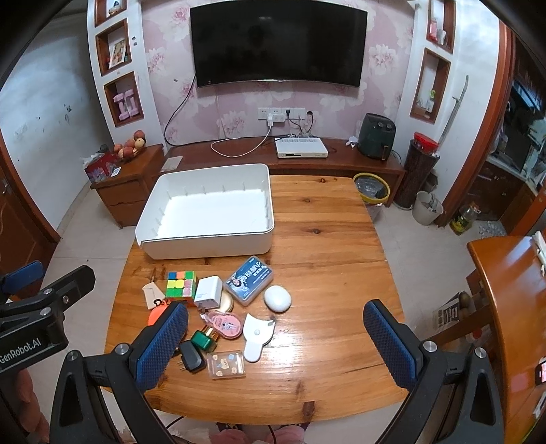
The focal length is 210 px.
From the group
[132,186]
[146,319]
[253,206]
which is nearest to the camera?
[146,319]

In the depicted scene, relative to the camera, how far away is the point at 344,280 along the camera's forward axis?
1.398 feet

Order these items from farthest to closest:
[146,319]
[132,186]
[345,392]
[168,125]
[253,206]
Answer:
[168,125] → [132,186] → [253,206] → [146,319] → [345,392]

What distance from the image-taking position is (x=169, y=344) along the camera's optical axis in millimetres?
82

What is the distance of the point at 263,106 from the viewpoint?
1227mm

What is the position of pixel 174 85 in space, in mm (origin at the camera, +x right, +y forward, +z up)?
(-688, 1004, 1056)

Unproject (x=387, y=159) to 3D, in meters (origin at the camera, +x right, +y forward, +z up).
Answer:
(0.808, 1.294, 0.596)

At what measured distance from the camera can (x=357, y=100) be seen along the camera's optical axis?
3.859 feet

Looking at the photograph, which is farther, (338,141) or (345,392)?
(338,141)

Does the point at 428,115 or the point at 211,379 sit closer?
the point at 211,379

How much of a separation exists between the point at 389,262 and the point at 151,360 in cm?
136.4

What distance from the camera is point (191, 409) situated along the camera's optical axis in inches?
10.22

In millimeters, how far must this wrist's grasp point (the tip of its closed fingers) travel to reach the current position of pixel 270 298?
261

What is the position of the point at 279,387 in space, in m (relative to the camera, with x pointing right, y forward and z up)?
(0.005, 0.297, -0.248)

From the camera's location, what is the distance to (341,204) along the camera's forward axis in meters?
0.567

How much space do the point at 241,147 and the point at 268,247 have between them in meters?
1.120

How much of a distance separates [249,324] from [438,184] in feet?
5.863

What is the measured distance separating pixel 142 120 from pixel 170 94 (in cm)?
26.5

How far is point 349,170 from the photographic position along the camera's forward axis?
1237 mm

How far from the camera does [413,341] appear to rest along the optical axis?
0.217 ft

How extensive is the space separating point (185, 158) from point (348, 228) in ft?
4.023

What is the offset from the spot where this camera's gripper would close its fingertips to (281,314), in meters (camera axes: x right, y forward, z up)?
(0.009, 0.253, -0.100)

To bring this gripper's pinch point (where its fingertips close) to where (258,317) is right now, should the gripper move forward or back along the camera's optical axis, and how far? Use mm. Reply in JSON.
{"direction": "forward", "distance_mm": 248}

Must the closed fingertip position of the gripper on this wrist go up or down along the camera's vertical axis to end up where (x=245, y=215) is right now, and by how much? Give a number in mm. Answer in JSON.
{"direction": "up", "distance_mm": 104}

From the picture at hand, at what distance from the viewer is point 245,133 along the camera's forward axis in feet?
4.558

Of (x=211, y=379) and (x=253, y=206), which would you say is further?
(x=253, y=206)

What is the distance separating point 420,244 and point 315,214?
3.988 ft
